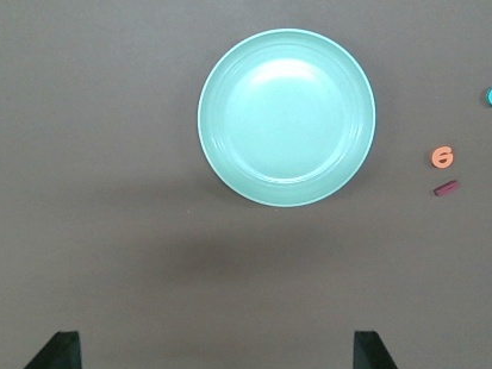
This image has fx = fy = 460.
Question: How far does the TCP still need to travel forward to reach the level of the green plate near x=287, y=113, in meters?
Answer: ~0.377 m

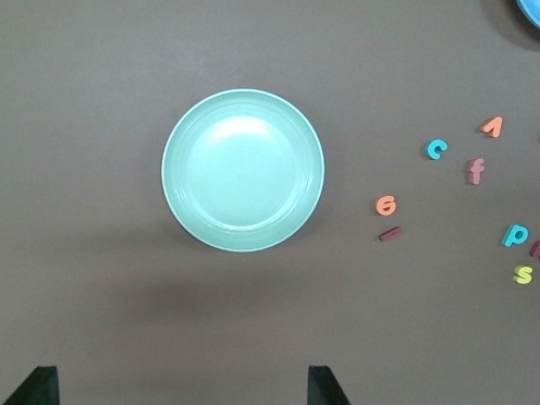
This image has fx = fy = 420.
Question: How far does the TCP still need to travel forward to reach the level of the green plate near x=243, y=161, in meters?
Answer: ~0.376 m

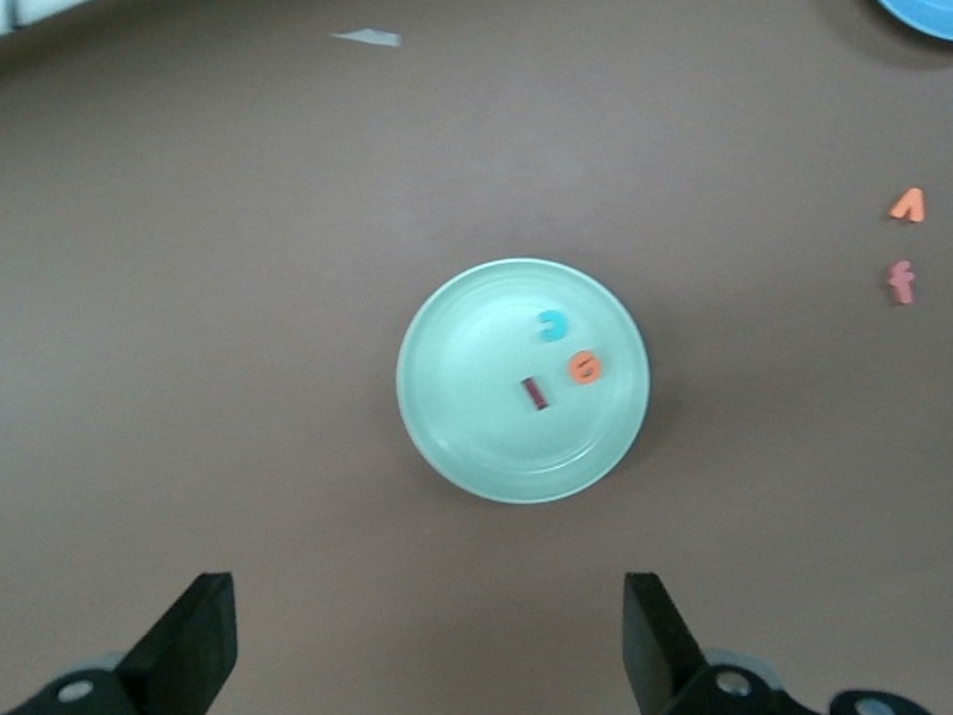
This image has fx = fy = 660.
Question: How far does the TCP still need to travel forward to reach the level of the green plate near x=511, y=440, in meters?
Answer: ~0.380 m

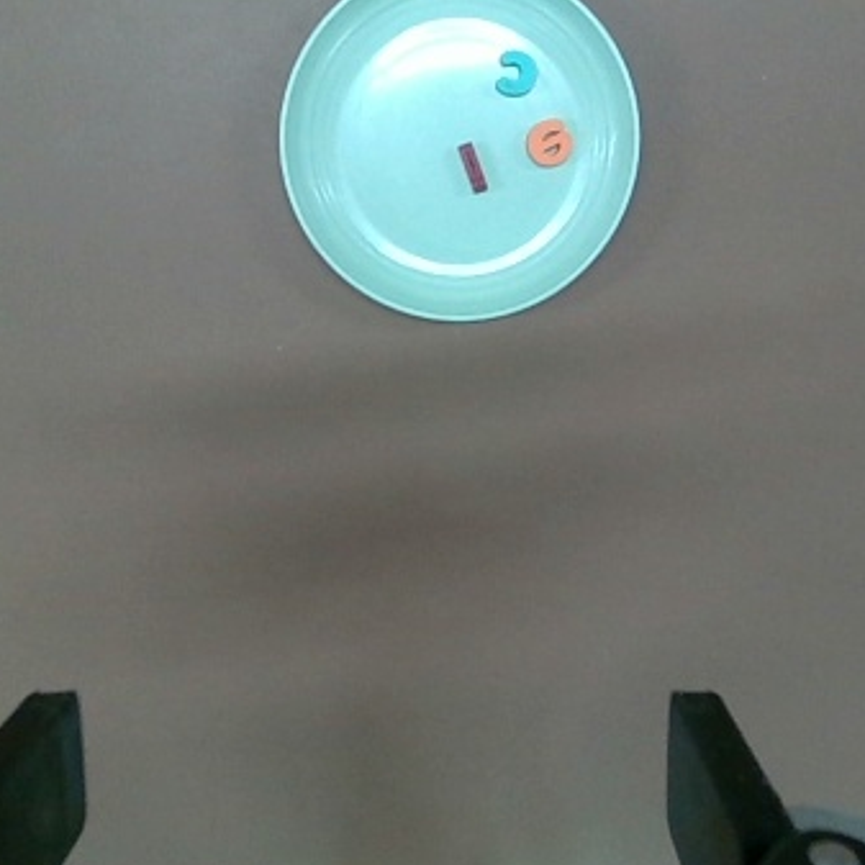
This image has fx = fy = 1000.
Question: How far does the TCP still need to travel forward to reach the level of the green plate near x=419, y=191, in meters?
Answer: ~0.417 m

